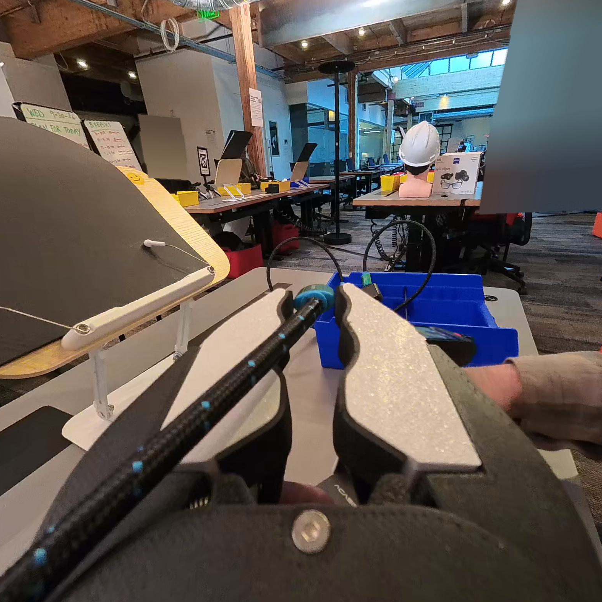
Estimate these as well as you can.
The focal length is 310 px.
**Need depth of point column 554, row 446 from the camera.**
292 mm.

**how far point column 560, row 231 from point column 554, row 446**
5002 mm.

**checking depth order, point column 164, row 17 or point column 283, row 293 nearer the camera?**
Point column 283, row 293.

**Now find how far point column 320, row 494 is from point column 283, row 293.**
249 mm.

**Along the viewing direction, how far away is point column 460, row 385?**
77 mm.

**Farther one, point column 320, row 494 or point column 560, row 231?**
Point column 560, row 231.

**In this photo, does point column 541, row 396 lie less than 120 mm from the point the shot was taken from? (Y/N)**
N.

